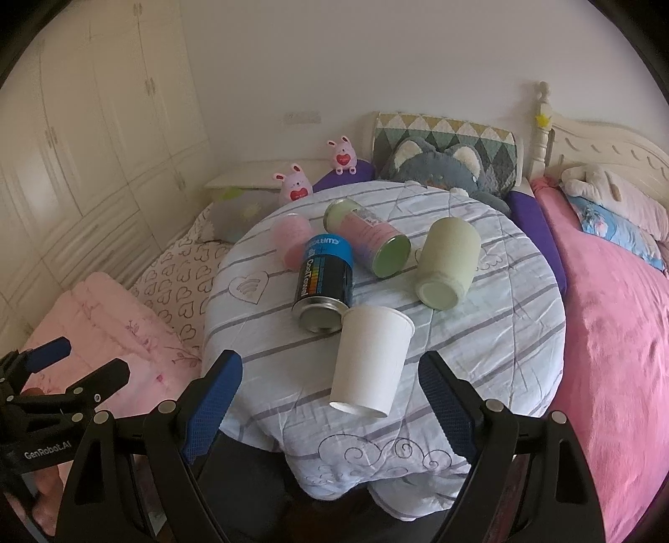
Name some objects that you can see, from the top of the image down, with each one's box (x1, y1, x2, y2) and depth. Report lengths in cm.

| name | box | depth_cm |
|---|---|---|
| pink rabbit toy | [327, 136, 357, 175] | 97.0 |
| gray plush toy | [380, 137, 511, 216] | 83.6 |
| pink rabbit toy | [273, 163, 313, 205] | 74.9 |
| pink and green can | [324, 198, 411, 278] | 31.2 |
| pink cup | [271, 213, 316, 271] | 35.6 |
| black and blue can | [292, 233, 353, 332] | 25.8 |
| white paper cup | [329, 305, 415, 418] | 21.1 |

